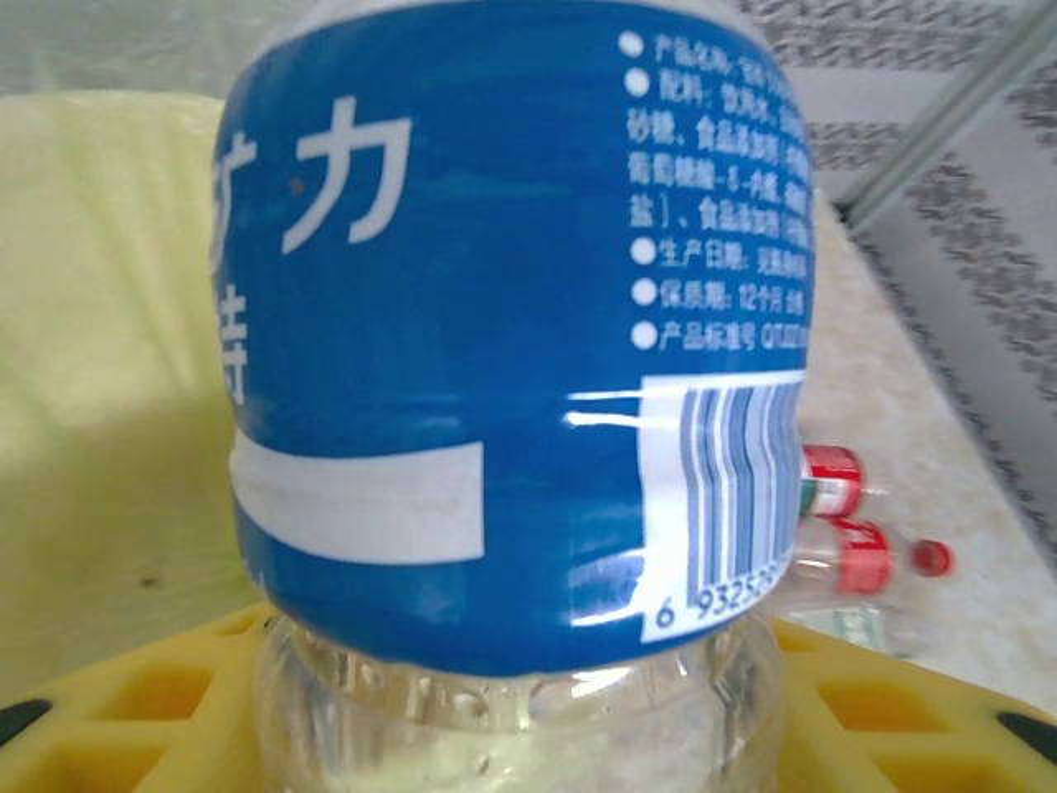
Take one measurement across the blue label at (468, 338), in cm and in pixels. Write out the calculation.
Real size ≈ 6.3 cm
Endpoints: (223, 349), (806, 325)
Size in the image = √((806 - 223)² + (349 - 325)²) = 583 px
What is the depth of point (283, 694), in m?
0.067
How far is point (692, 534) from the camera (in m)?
0.061
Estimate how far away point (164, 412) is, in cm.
34.1
